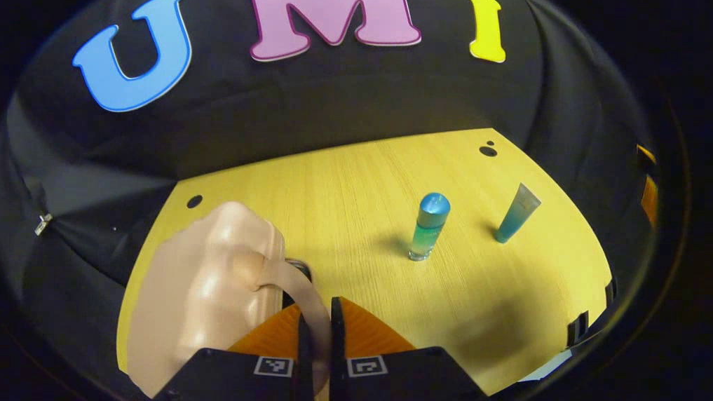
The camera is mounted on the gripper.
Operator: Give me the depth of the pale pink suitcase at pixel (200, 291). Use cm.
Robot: Looks like 11 centimeters.
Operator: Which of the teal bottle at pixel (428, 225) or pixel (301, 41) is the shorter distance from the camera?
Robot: It looks like the teal bottle at pixel (428, 225) is nearer.
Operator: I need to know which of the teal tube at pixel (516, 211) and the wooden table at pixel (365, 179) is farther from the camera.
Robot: the wooden table
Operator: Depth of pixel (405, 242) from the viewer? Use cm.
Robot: Pixel (405, 242) sits about 39 centimeters away.
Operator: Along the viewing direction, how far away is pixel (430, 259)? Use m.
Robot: Looks like 0.36 meters.
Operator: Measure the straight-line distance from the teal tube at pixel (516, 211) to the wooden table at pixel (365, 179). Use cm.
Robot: Close to 33 centimeters.
